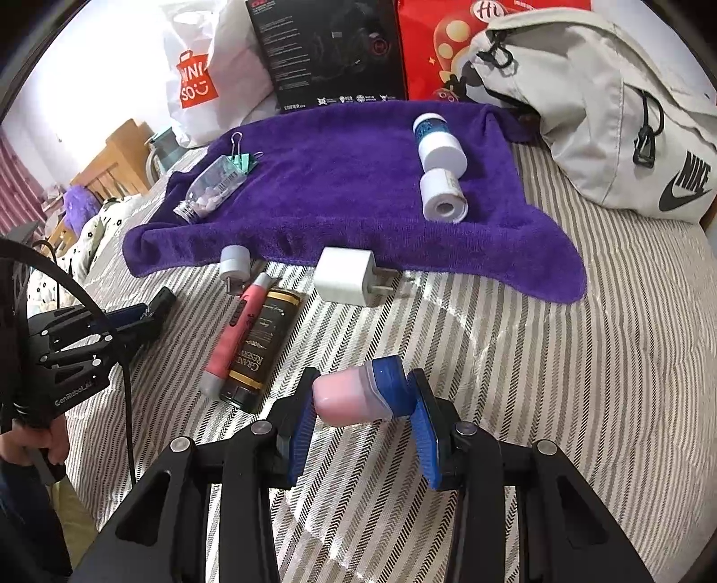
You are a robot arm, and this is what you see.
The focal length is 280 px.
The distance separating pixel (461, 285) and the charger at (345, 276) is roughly 6.9 cm.
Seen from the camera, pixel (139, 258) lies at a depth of 21.0 cm.
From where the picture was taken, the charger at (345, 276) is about 14.5 cm away.
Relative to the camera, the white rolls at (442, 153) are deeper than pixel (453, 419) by 9.7 cm.
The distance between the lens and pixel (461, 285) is 15.6 cm.
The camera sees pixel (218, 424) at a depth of 13.7 cm.
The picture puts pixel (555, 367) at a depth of 12.3 cm.
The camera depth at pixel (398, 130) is 25.6 cm.
